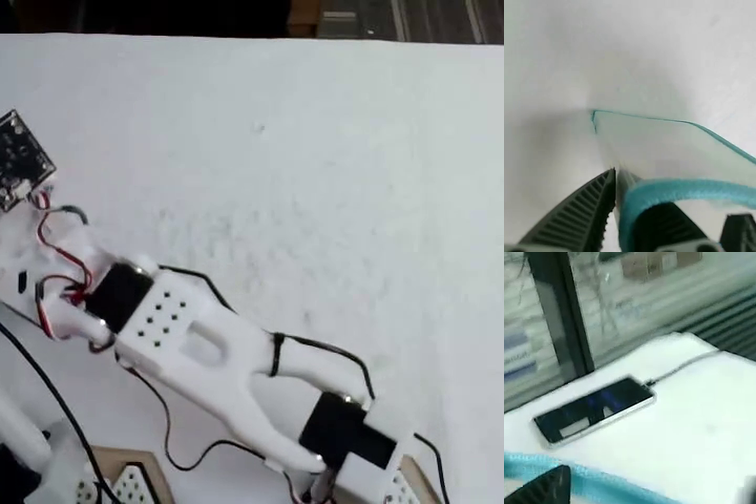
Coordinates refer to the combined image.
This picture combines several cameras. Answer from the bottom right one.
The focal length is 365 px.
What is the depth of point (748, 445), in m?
0.405
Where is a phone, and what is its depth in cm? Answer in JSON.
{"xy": [596, 409], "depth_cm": 50.9}
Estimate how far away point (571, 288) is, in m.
0.532
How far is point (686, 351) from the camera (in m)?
0.580
